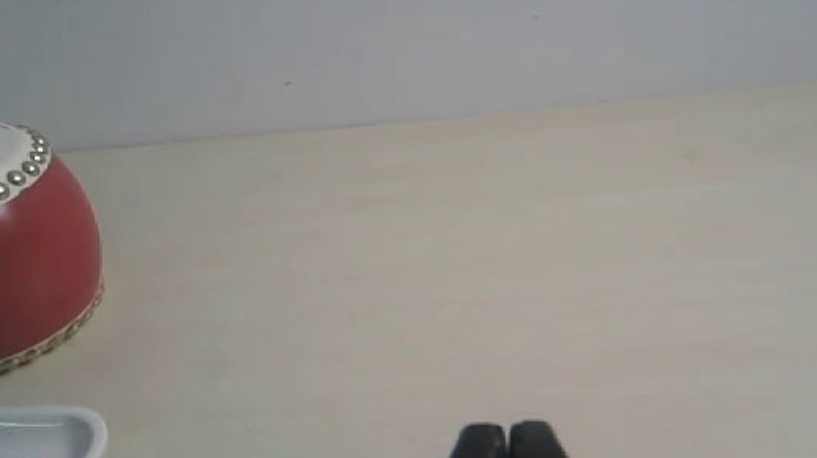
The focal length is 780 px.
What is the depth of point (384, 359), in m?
0.422
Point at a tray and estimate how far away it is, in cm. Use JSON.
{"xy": [46, 446], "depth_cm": 37.7}
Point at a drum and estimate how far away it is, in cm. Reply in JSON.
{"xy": [46, 240], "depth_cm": 42.3}
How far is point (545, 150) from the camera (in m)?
0.627
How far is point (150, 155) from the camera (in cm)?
66.1
